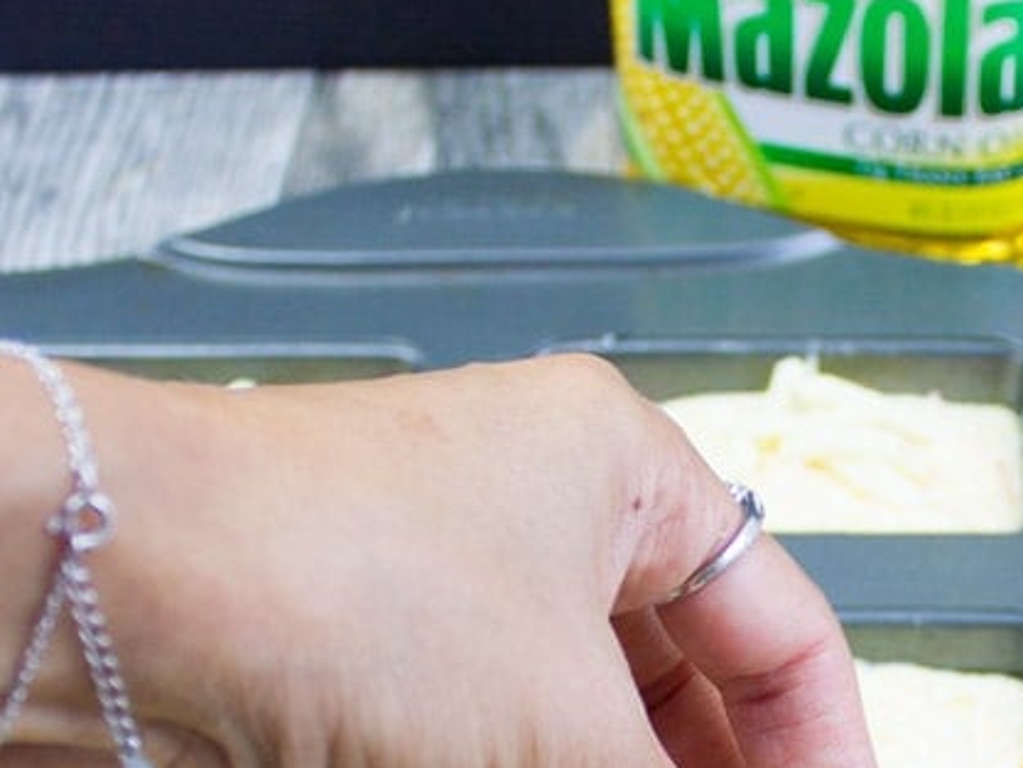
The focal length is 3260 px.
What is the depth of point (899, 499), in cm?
50.7
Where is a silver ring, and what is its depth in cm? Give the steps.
Pixel: (727, 545)
Opposite edges: (670, 604), (756, 494)
Size in pixels = sqrt((756 - 670)^2 + (604 - 494)^2) = 140 px
Physical size ≈ 1.6 cm
Distance = focal length * physical size / size in pixels = 3260 * 1.6 / 140 = 37.3 cm
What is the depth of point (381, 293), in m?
0.531
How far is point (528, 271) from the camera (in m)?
0.537
